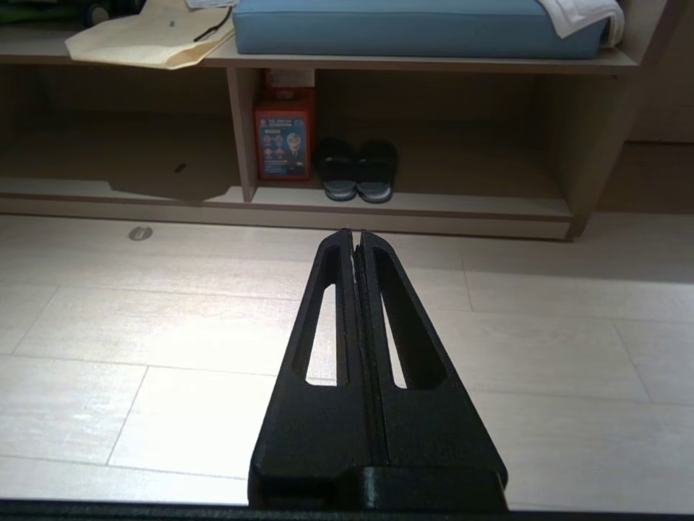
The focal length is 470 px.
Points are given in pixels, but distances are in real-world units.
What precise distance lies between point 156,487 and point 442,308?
64.2 cm

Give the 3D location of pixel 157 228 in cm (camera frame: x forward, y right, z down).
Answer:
(118.4, -49.2, -8.4)

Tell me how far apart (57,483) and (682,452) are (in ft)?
3.328

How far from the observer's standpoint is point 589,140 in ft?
3.611

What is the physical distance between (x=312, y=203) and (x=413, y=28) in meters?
0.450

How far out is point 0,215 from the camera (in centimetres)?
120.5

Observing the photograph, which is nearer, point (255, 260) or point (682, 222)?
point (255, 260)

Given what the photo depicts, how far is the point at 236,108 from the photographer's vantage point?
999 millimetres

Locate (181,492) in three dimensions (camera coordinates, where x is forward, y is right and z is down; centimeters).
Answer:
(70.5, -25.8, 36.0)

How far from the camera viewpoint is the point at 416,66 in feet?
3.105

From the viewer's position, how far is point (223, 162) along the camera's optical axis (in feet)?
4.261

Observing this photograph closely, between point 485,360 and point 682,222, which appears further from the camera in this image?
point 682,222

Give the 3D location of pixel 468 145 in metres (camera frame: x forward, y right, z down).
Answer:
(1.396, 0.348, -0.333)

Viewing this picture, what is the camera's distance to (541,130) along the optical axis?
1.372 meters

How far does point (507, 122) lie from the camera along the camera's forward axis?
149.8cm

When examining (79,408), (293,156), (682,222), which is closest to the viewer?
(79,408)

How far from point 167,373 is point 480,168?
3.116 ft

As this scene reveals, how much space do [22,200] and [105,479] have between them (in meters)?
0.827

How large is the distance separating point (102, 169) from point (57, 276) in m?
0.354

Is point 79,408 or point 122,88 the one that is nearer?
point 79,408

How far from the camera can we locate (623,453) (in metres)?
0.797

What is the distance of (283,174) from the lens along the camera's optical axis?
1.221 metres

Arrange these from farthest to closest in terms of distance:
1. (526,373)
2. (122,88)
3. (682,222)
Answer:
(122,88) > (682,222) > (526,373)
